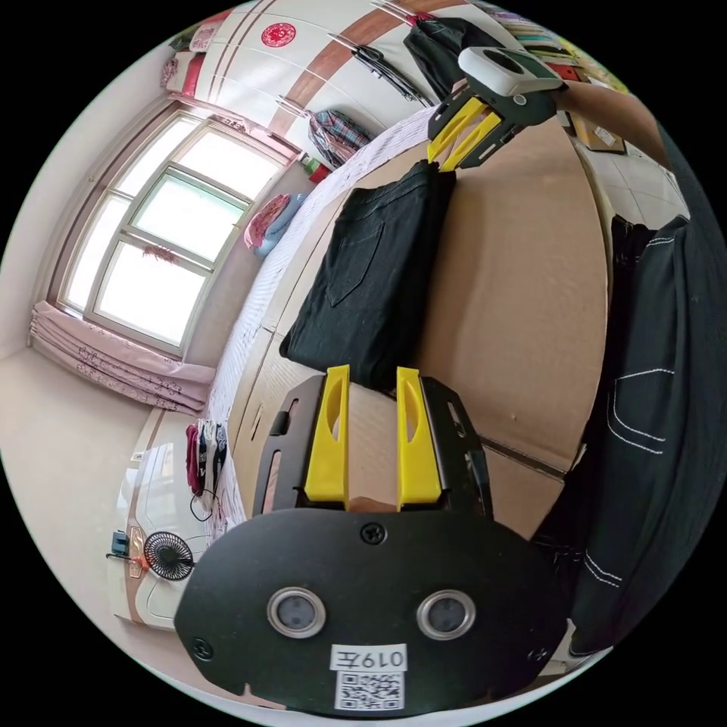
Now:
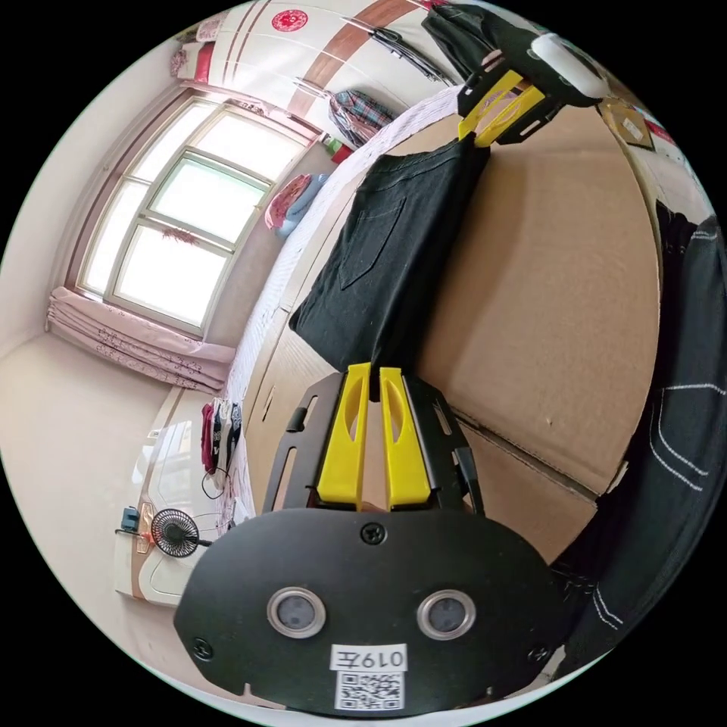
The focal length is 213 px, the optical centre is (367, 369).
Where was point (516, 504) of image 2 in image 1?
[494, 486]
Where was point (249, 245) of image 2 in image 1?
[228, 264]
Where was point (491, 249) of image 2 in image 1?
[460, 276]
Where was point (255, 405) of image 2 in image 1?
[242, 424]
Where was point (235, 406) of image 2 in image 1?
[219, 426]
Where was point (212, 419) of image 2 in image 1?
[197, 440]
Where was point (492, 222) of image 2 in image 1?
[461, 251]
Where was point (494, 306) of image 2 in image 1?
[463, 325]
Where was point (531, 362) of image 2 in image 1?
[495, 370]
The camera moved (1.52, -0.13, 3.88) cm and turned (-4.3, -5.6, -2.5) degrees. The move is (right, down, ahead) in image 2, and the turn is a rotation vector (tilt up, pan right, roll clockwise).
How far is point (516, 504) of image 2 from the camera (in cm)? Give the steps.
In image 1: (494, 486)
Lens distortion: too large to triangulate
Estimated depth ≈ 12.9 cm
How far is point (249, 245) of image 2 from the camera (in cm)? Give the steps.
In image 1: (228, 264)
Lens distortion: too large to triangulate
Estimated depth ≈ 236.3 cm
